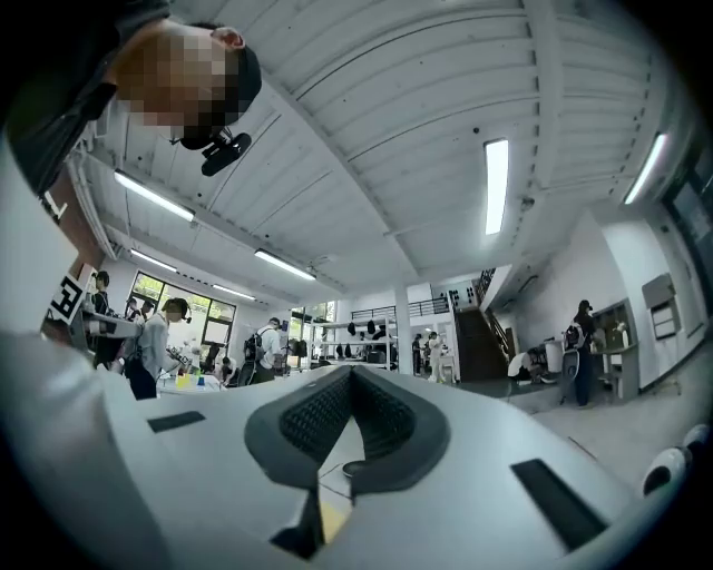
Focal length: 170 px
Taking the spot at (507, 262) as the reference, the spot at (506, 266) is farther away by 0.4m.
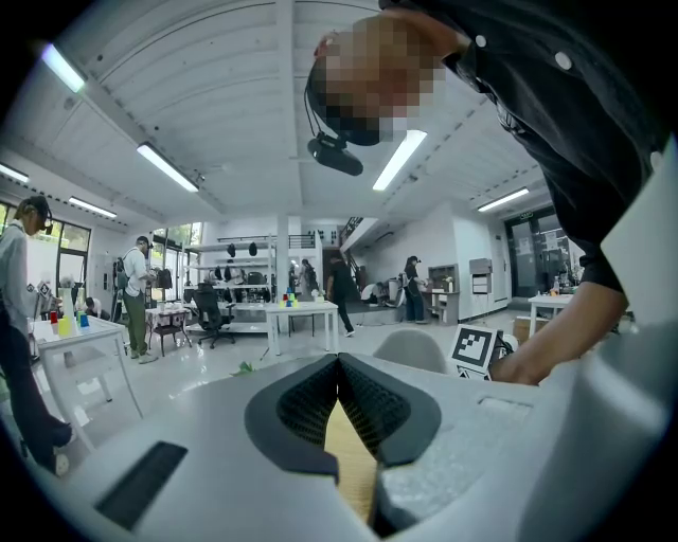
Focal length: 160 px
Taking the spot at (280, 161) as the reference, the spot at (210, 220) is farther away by 1.2m.
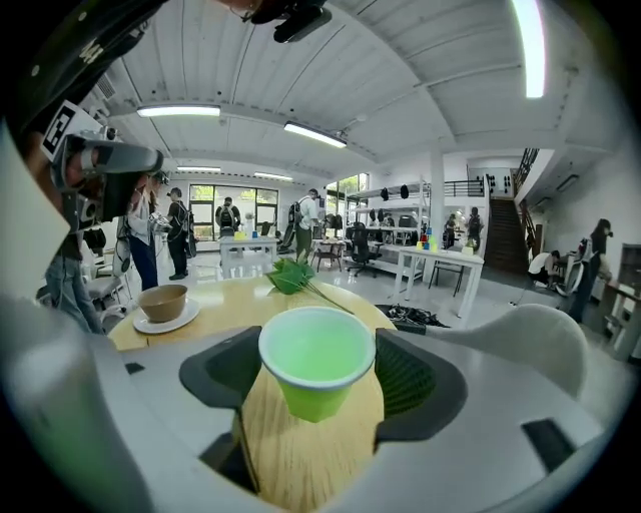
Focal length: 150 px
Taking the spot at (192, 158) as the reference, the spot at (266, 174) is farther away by 1.4m.
